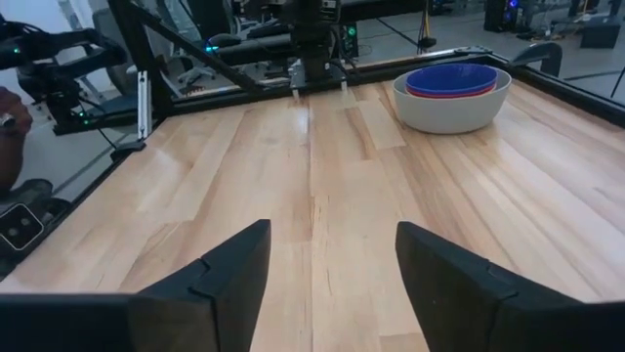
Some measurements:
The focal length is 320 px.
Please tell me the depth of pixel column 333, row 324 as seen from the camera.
About 233 mm.
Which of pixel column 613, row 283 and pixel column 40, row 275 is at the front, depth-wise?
Pixel column 613, row 283.
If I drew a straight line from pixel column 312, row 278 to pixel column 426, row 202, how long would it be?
About 146 mm.
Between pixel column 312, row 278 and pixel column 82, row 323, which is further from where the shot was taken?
Pixel column 312, row 278.
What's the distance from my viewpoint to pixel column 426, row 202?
About 332 mm.
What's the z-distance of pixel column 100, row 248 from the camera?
About 349 mm.
